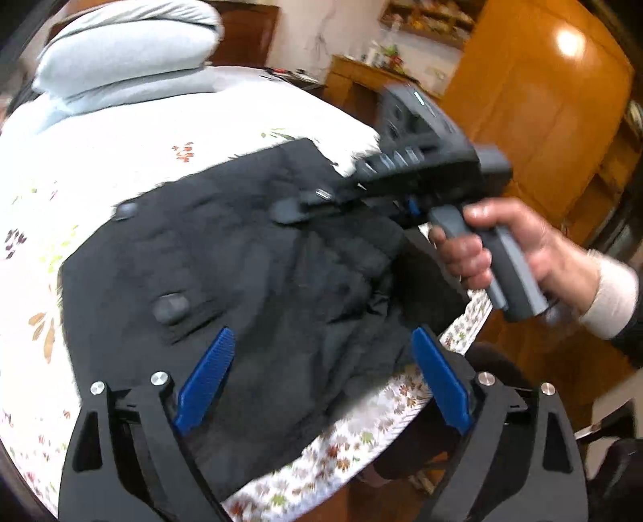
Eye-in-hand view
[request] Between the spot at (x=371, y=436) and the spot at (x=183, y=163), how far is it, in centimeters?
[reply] My estimate is 44.2 cm.
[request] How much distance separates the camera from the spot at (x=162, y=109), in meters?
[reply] It's 0.486 m away.
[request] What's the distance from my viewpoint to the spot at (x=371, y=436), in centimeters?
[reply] I'd estimate 15.2 cm.
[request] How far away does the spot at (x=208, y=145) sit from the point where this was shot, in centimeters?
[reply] Depth: 39.0 cm.
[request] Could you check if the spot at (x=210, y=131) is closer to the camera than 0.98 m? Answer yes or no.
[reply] Yes
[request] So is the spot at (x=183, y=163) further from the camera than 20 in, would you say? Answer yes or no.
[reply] No
